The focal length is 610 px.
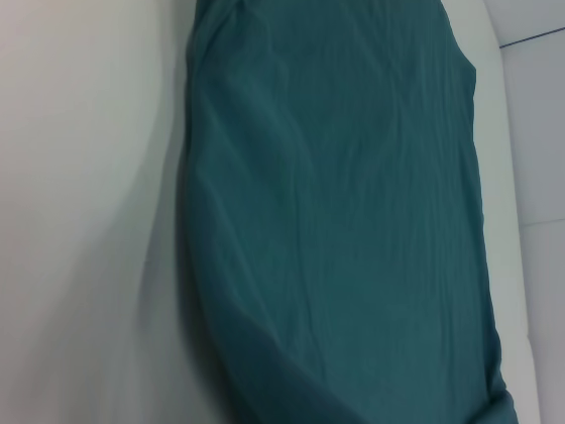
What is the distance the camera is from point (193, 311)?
0.219 meters

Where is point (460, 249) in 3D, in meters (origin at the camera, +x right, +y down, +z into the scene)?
(0.172, 0.037, 0.601)

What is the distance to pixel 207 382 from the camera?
0.720 feet

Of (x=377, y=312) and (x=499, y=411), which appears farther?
(x=499, y=411)

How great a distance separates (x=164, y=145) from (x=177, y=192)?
17 millimetres

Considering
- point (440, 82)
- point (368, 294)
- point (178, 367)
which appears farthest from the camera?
point (440, 82)

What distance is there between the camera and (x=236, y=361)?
22.2 centimetres

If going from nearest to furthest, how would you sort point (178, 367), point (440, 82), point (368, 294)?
point (178, 367)
point (368, 294)
point (440, 82)

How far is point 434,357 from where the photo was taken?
462 millimetres

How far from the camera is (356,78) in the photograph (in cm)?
42.2

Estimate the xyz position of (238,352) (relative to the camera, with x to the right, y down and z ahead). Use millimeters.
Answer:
(-16, 51, 221)

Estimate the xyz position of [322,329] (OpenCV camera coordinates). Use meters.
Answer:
(0.020, 0.058, 0.303)

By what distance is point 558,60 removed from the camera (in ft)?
3.691

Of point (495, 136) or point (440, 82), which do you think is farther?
point (495, 136)

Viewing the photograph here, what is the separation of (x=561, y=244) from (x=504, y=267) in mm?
193

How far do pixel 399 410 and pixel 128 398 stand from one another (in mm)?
237

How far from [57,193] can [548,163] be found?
1006mm

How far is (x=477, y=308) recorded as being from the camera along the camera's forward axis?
61.2 cm

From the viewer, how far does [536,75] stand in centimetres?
113.4

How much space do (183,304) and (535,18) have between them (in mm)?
1101

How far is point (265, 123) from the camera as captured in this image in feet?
0.902

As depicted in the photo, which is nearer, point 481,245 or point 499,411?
point 499,411

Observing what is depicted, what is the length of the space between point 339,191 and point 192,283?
0.154m
